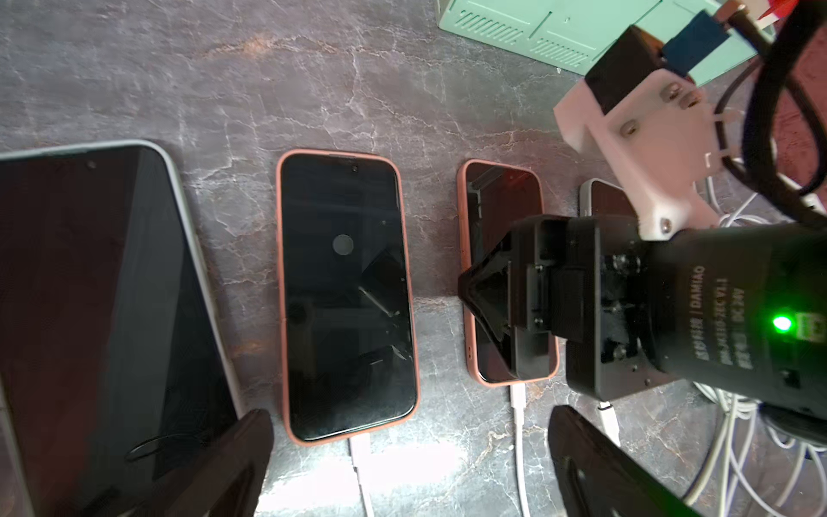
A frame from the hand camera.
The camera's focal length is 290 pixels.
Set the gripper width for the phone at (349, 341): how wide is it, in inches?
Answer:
2.9
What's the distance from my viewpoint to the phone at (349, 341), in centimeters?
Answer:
16.3
